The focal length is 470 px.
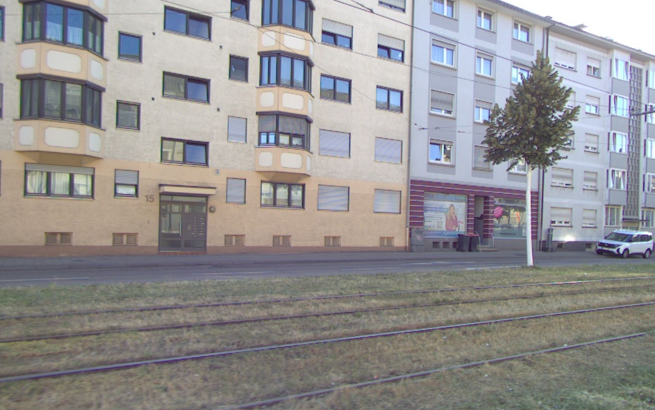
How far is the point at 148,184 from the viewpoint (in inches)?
775

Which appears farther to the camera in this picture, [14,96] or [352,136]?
[352,136]

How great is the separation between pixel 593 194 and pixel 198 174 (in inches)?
1225

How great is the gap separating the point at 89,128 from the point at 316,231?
11555 mm

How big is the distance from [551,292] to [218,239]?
14682 mm

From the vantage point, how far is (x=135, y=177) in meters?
19.5

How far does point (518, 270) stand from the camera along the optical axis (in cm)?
1542

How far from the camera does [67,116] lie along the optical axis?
17350mm

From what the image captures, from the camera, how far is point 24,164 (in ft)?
57.4

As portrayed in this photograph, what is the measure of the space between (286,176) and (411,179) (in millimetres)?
8244

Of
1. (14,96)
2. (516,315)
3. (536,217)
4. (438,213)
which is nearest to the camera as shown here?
(516,315)

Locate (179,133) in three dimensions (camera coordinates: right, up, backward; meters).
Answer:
(-6.59, 3.02, -20.52)

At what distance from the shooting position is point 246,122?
2216cm

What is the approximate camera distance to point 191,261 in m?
16.8

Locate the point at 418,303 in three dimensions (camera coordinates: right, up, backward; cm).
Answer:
(162, -170, -843)

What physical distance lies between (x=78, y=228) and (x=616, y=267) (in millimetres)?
20924

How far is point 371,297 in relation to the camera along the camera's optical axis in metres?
9.18

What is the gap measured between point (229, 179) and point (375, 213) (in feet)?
28.7

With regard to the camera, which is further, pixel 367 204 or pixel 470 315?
pixel 367 204

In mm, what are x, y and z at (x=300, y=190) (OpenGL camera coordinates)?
(-1399, 703, -23795)

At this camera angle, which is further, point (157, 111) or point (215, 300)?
point (157, 111)

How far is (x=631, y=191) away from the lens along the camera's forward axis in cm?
4031

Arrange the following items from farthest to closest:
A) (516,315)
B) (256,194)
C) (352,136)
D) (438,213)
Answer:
(438,213), (352,136), (256,194), (516,315)
